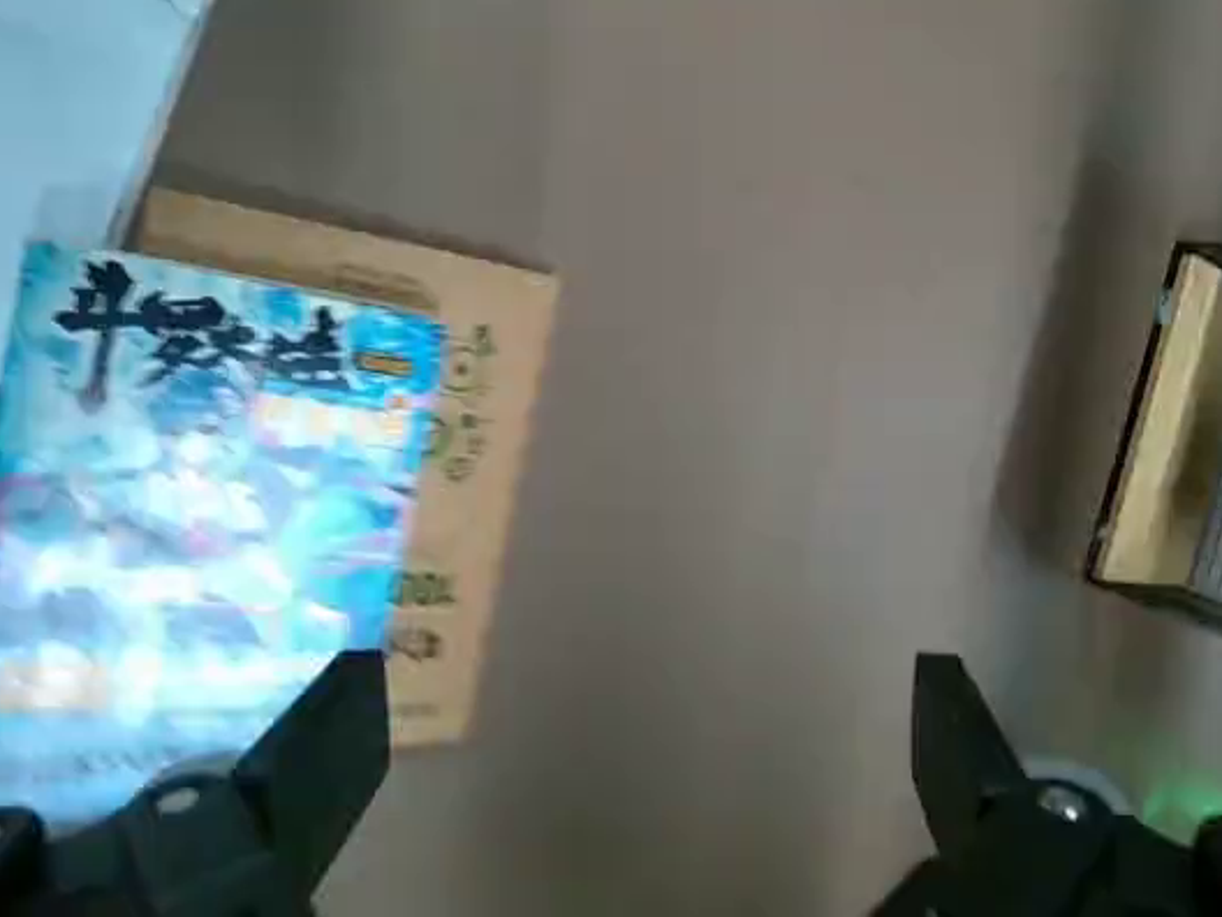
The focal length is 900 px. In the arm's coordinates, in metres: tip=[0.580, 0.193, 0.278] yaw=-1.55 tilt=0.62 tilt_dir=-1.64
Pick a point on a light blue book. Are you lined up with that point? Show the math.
Light blue book: pixel (197, 501)
Going straight down, the gripper lands at: (334, 413)
Offset right in the image ≈ -0.051 m
Offset up in the image ≈ -0.029 m
Image right, in the arm's axes = (cos(yaw), sin(yaw)) = (cos(-1.55), sin(-1.55)) = (0.021, -1.000)
Image up, in the arm's axes = (-sin(yaw), cos(yaw)) = (1.000, 0.021)
Move = offset right * image right + offset up * image up = -0.051 * (0.021, -1.000) + (-0.029) * (1.000, 0.021) = (-0.030, 0.050) m
Target = tip + move = (0.580, 0.193) + (-0.030, 0.050) = (0.550, 0.243) m
Distance to move = sqrt((-0.030)^2 + 0.050^2) = 0.058 m
Lined up (within 0.02 m)? 0.058 >= 0.02, so no
